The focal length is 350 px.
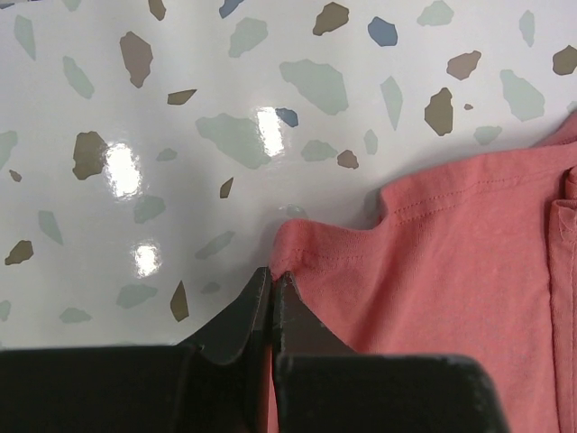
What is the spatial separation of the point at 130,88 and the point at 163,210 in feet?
0.169

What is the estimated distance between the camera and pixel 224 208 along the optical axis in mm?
157

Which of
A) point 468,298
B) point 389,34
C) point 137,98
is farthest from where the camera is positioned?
point 468,298

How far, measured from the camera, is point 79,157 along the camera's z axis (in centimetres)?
14.1

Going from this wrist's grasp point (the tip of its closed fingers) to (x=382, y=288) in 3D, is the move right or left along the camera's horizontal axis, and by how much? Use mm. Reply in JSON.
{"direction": "right", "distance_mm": 52}

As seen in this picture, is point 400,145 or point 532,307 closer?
point 400,145

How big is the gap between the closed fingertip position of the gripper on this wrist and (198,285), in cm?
3.7

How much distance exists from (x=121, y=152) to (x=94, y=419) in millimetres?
135

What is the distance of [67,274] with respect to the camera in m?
0.145

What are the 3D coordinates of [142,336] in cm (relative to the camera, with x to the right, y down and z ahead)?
(-6.8, 5.2, 15.6)

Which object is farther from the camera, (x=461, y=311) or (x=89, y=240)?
(x=461, y=311)

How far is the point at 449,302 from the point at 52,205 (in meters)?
0.194

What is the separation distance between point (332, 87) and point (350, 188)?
4.7 centimetres

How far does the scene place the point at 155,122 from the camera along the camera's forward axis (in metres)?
0.146

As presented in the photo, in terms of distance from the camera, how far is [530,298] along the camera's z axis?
201mm

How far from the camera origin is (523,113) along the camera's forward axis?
186 millimetres

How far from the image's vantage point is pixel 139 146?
0.146 metres

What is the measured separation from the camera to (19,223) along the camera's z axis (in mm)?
139

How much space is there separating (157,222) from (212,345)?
92 mm

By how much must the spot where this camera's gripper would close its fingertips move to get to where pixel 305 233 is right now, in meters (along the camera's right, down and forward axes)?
(0.013, -0.018, 0.013)

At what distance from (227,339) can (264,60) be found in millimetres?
122

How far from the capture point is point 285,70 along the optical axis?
0.509 feet

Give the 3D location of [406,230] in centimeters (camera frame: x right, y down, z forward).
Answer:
(5.6, 0.6, 17.5)

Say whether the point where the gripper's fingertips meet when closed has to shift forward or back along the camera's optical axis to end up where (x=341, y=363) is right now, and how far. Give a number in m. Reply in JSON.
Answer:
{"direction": "back", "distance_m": 0.116}

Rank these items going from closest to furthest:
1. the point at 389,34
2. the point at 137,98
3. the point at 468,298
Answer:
the point at 137,98, the point at 389,34, the point at 468,298

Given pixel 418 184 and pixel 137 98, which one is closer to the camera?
pixel 137 98

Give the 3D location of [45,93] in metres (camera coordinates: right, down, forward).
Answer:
(-0.097, -0.049, 0.136)
